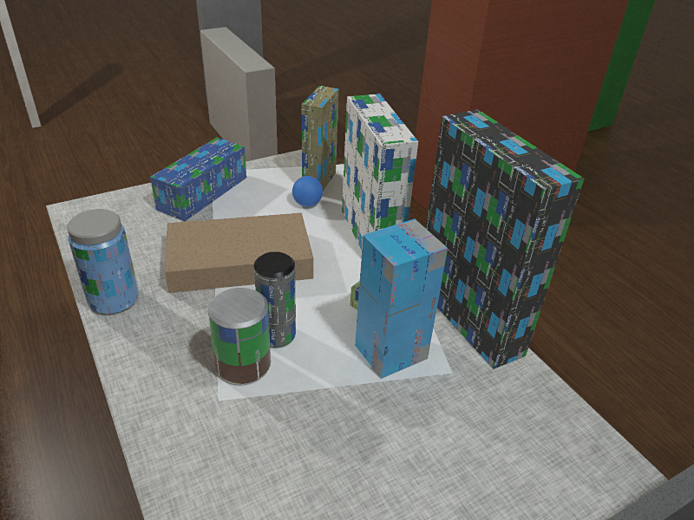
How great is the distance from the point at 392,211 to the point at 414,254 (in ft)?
0.775

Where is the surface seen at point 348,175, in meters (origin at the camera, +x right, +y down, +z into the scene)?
(0.002, -0.146, 1.045)

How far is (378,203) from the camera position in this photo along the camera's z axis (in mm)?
918

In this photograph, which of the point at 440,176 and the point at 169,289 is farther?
the point at 169,289

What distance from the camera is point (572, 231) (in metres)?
2.174

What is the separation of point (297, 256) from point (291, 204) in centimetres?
21.7

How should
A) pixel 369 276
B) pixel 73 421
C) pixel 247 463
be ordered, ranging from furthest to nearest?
pixel 73 421, pixel 369 276, pixel 247 463

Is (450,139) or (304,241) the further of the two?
(304,241)

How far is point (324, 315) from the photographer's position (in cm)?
90.4

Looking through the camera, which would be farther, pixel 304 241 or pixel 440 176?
pixel 304 241

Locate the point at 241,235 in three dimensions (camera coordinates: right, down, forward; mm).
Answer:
(-171, -40, 982)

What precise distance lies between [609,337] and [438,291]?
1.198m

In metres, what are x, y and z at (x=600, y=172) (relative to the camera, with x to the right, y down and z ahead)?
(1.059, -0.368, 2.531)

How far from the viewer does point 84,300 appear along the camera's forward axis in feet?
2.977

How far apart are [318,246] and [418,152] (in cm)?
124.1

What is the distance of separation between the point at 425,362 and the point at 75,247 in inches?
19.64

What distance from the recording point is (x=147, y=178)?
92.03 inches

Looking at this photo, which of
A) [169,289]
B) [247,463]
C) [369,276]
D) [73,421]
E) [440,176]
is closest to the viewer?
[247,463]

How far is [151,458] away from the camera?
70.3cm

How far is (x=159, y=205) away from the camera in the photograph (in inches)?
42.88

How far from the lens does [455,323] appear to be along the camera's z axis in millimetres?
891

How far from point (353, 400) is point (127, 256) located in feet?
1.235

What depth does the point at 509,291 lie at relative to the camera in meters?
0.756
